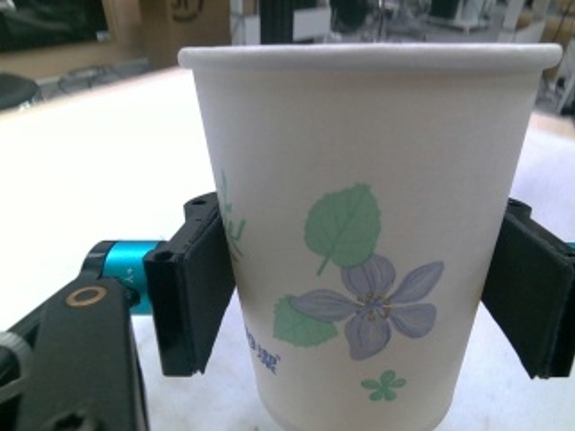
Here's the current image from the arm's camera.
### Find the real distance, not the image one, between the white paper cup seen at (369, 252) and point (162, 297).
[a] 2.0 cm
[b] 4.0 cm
b

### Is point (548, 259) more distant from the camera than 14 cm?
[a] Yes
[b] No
b

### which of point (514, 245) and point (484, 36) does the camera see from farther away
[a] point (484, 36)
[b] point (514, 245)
a

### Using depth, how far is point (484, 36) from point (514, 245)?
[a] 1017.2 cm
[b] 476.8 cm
b

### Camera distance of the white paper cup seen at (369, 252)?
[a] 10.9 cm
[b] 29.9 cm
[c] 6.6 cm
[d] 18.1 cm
c

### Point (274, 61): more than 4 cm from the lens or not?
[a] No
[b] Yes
b

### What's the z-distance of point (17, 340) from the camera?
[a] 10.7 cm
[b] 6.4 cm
b

